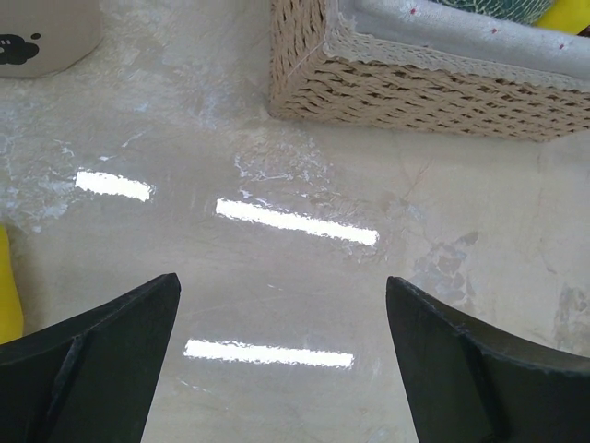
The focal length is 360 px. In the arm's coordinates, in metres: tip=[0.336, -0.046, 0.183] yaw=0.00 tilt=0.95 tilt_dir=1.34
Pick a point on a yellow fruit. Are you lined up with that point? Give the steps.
Yellow fruit: at (11, 313)
Spot straight below the gripper: (228, 266)
Error right in the image ≈ -0.144 m
Error up in the image ≈ -0.028 m
Image right, in the arm's axes = (cos(yaw), sin(yaw)) = (cos(0.00), sin(0.00)) = (1.000, 0.000)
Image up, in the arm's axes = (-sin(yaw), cos(yaw)) = (0.000, 1.000)
Move = error right × image right + error up × image up = -0.144 × (1.000, 0.000) + (-0.028) × (0.000, 1.000) = (-0.144, -0.028) m
New position = tip + move = (0.336, -0.046) + (-0.144, -0.028) = (0.192, -0.074) m
Distance to move = √((-0.144)² + (-0.028)²) = 0.147 m
Lined up (within 0.02 m)? 0.147 ≥ 0.02, so no
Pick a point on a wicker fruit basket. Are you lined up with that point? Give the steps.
Wicker fruit basket: at (316, 85)
Spot straight below the gripper: (228, 266)
Error right in the image ≈ 0.050 m
Error up in the image ≈ 0.130 m
Image right, in the arm's axes = (cos(yaw), sin(yaw)) = (cos(0.00), sin(0.00)) = (1.000, 0.000)
Image up, in the arm's axes = (-sin(yaw), cos(yaw)) = (0.000, 1.000)
Move = error right × image right + error up × image up = 0.050 × (1.000, 0.000) + 0.130 × (0.000, 1.000) = (0.050, 0.130) m
New position = tip + move = (0.336, -0.046) + (0.050, 0.130) = (0.386, 0.084) m
Distance to move = √(0.050² + 0.130²) = 0.139 m
Lined up (within 0.02 m)? 0.139 ≥ 0.02, so no
